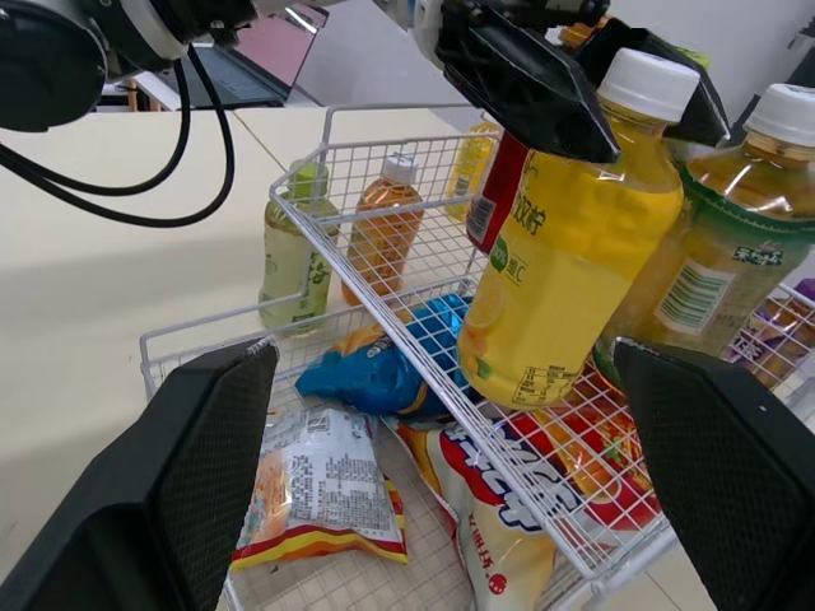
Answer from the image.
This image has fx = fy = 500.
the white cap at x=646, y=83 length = 2.8 centimetres
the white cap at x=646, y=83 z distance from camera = 15.8 centimetres
